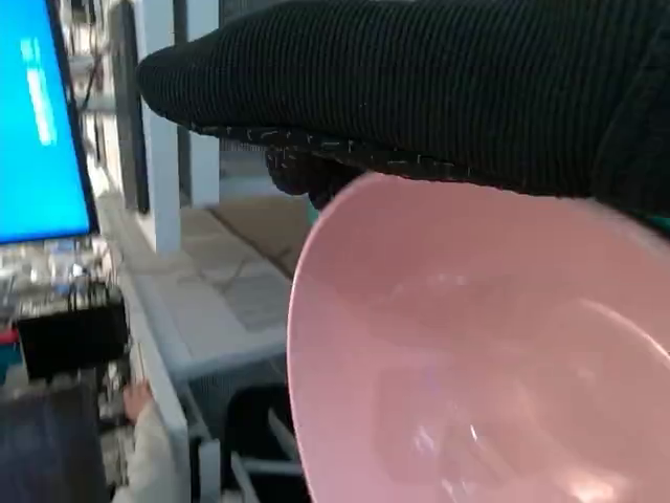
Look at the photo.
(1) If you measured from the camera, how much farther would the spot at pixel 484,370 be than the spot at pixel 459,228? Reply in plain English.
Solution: 3.9 centimeters.
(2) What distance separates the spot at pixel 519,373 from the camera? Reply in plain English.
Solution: Somewhere near 15.8 centimeters.
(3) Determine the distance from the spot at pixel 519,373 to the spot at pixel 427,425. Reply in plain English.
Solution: Straight line: 4.3 centimeters.
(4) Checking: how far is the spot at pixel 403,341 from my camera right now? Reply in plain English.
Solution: The camera is 16.7 centimeters from the spot at pixel 403,341.
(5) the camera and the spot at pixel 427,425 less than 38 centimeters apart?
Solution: Yes
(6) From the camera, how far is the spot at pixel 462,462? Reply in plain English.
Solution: The spot at pixel 462,462 sits about 16.7 centimeters away.
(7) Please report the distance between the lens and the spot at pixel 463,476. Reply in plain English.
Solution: Close to 16.5 centimeters.
